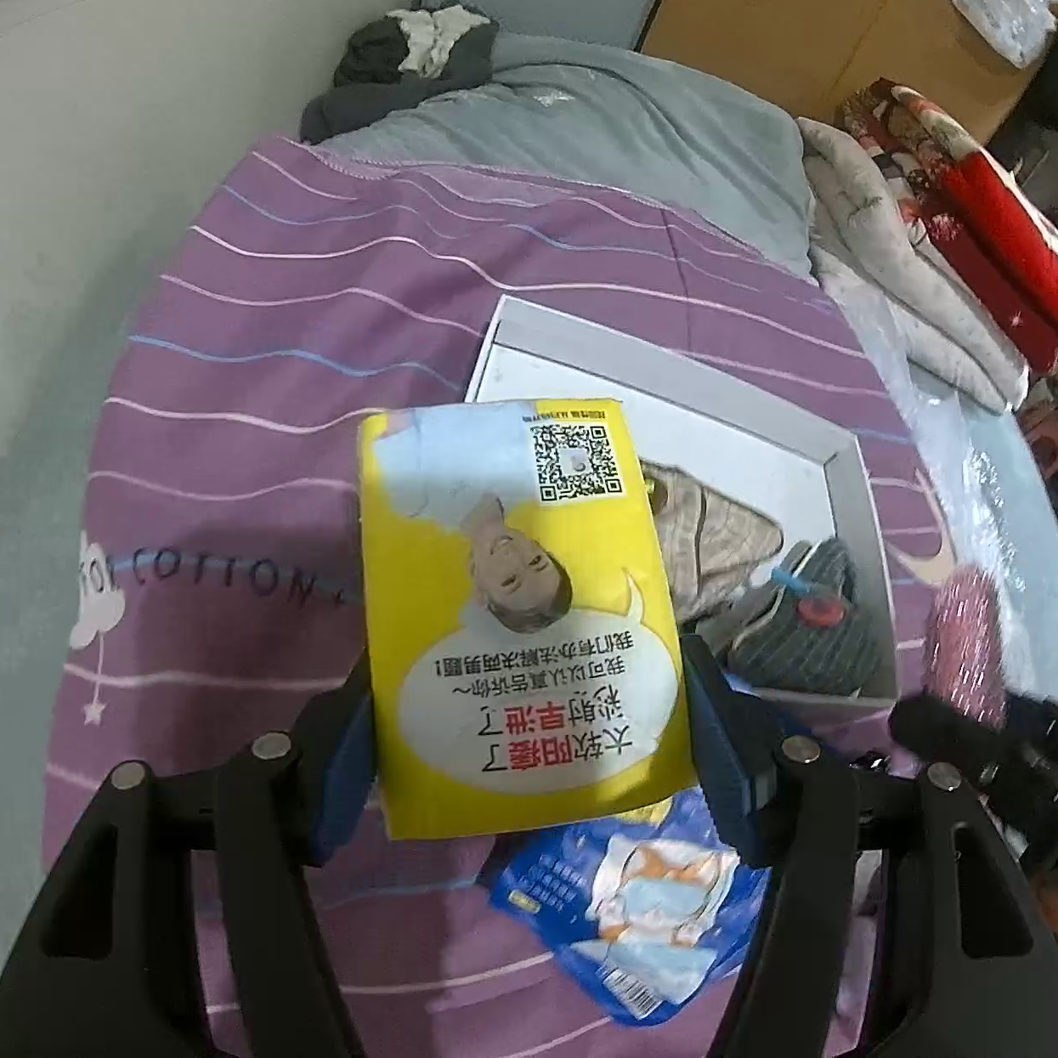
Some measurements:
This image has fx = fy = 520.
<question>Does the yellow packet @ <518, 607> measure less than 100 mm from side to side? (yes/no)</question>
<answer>Yes.</answer>
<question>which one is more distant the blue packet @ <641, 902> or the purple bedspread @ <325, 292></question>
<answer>The purple bedspread.</answer>
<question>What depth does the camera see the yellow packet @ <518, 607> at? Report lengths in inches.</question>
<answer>4.0 in.</answer>
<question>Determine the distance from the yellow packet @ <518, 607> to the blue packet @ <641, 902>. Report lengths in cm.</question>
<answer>13.6 cm.</answer>
